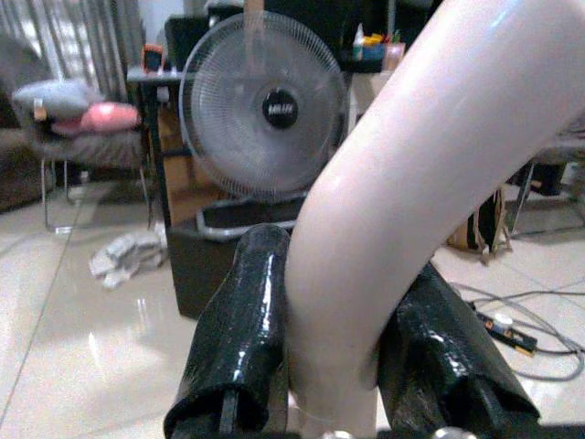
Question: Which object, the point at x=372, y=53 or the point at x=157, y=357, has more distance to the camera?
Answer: the point at x=372, y=53

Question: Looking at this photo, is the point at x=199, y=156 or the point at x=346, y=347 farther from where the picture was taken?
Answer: the point at x=199, y=156

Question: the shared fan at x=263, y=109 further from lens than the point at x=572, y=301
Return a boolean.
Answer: false

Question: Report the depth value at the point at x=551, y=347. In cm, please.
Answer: approx. 92.1 cm

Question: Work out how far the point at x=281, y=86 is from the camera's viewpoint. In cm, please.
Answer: approx. 82.9 cm

